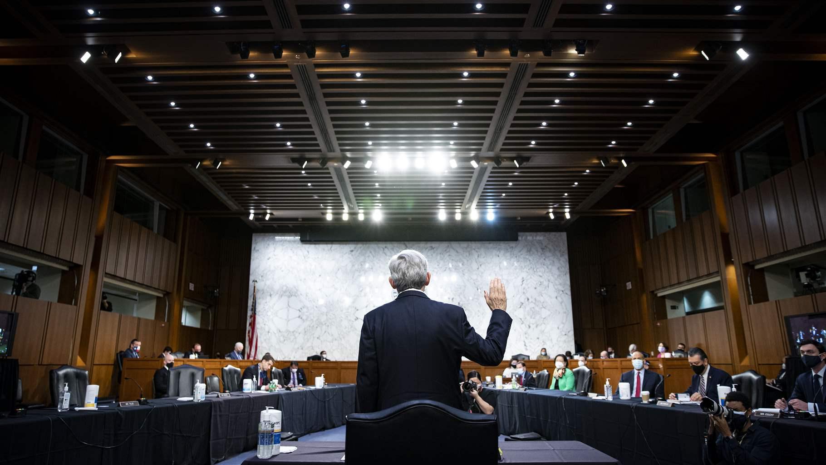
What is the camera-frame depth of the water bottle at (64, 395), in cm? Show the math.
Edges: (66, 382), (62, 411)
Actual size parallel to the image plane ≈ 24.7 cm
Size in the image = √((66 − 62)² + (411 − 382)²) = 29 px
Focal length ≈ 510 px
Distance = focal length × actual size ÷ size in the image = 510 × 24.7 ÷ 29 = 434.4 cm
